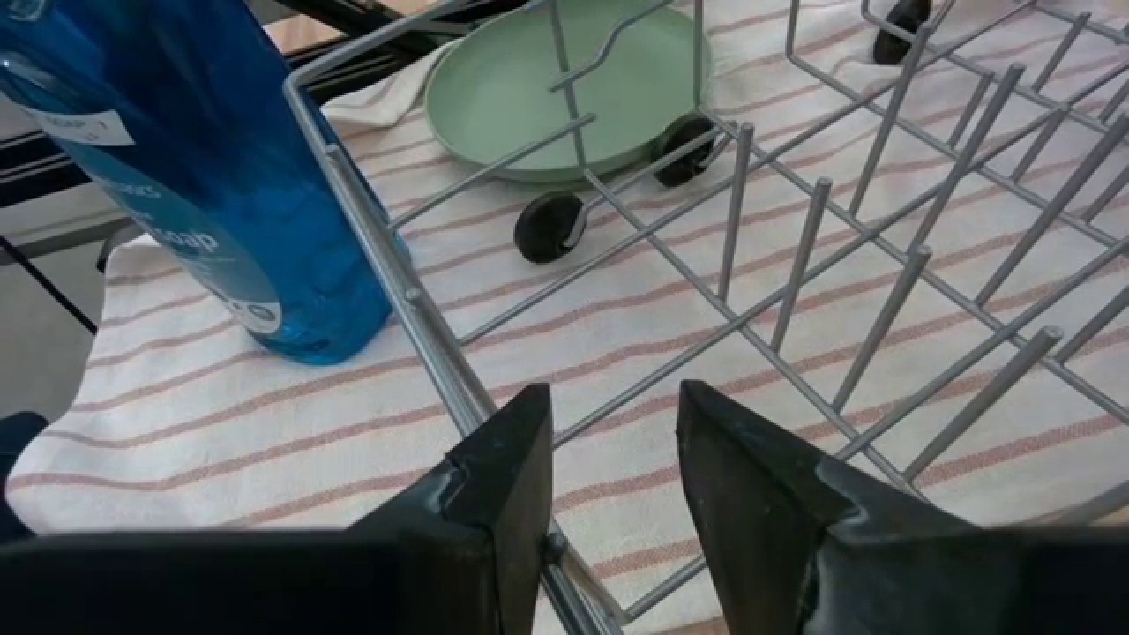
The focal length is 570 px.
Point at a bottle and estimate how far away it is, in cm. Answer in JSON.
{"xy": [212, 179], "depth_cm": 22.5}
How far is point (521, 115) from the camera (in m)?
0.397
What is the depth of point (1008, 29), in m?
0.371
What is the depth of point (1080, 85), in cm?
33.3
